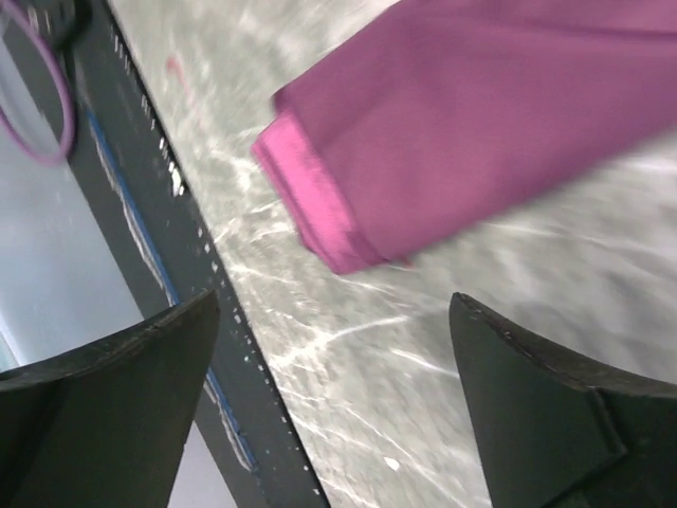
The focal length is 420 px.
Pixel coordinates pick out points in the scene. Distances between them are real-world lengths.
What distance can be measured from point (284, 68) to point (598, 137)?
140mm

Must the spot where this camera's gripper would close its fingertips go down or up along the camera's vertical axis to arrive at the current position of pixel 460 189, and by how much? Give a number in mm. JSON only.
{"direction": "up", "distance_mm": 41}

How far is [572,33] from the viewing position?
123mm

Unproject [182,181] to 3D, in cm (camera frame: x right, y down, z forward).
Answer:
(-10.6, -4.5, 26.8)

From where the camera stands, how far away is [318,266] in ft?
0.752

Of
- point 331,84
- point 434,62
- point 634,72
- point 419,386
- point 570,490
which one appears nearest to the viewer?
point 570,490

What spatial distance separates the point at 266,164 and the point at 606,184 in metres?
0.140

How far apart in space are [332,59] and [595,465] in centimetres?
15.5

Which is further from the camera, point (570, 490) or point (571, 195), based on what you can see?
point (571, 195)

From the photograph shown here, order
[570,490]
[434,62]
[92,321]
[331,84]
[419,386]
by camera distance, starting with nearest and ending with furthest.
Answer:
[570,490]
[434,62]
[331,84]
[419,386]
[92,321]

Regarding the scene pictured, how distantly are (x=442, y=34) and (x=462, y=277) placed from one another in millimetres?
99

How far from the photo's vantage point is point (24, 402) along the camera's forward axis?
0.205 ft

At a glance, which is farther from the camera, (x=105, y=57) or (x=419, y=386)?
(x=105, y=57)

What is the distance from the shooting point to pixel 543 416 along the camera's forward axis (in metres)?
0.079

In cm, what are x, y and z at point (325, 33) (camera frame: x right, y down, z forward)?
(-0.9, -9.6, 18.1)

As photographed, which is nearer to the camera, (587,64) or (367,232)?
(587,64)

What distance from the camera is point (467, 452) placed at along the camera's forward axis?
218mm

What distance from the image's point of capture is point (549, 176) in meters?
0.141

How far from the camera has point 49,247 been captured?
405mm

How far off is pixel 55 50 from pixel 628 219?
35.2cm

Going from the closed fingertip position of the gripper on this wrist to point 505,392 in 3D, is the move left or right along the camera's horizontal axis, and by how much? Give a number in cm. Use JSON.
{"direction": "right", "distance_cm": 4.3}

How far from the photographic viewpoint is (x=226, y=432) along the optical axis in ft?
1.085

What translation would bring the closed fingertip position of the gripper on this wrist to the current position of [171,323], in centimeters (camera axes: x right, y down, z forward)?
(-4.3, 0.1, -3.5)

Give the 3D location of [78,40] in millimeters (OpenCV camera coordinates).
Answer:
(-178, -140, 273)

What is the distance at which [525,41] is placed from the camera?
0.129 meters

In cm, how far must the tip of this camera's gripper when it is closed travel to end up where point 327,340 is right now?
10.2

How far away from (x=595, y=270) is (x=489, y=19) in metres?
0.098
